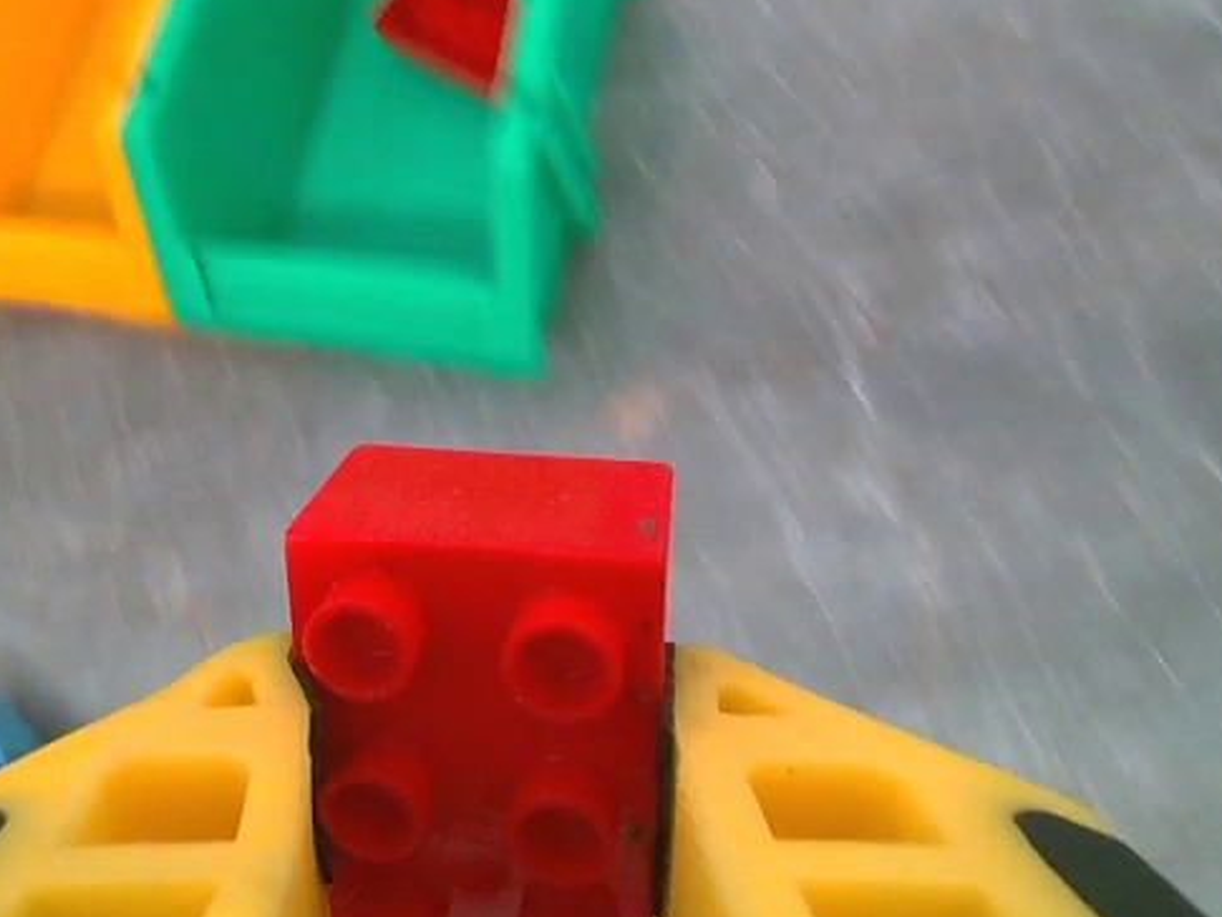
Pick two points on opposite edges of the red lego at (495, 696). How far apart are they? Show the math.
Actual size ≈ 2.9 cm
Edges: (313, 696), (661, 696)
Size in pixels = 661 - 313 = 348 px
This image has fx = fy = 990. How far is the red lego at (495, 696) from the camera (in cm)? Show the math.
Distance from the camera = focal length · actual size / size in pixels = 990 · 2.9 / 348 = 8.2 cm
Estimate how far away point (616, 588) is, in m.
0.08
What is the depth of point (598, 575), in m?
0.08
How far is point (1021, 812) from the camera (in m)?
0.06
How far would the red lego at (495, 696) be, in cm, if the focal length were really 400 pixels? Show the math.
Distance from the camera = focal length · actual size / size in pixels = 400 · 2.9 / 348 = 3.3 cm
